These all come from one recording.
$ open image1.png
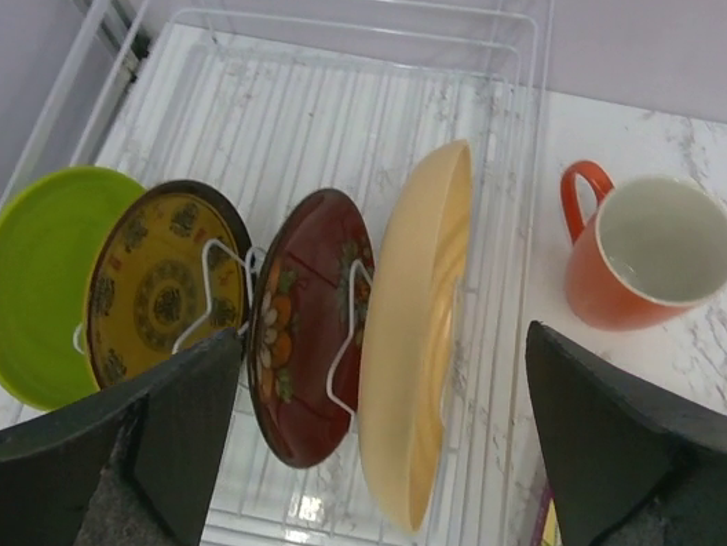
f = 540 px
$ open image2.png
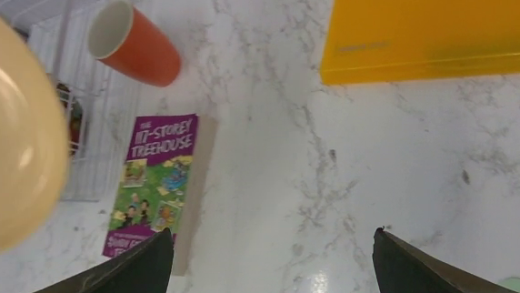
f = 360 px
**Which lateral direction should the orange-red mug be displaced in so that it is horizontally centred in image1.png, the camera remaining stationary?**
Left.

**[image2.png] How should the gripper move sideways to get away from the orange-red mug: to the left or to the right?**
Right.

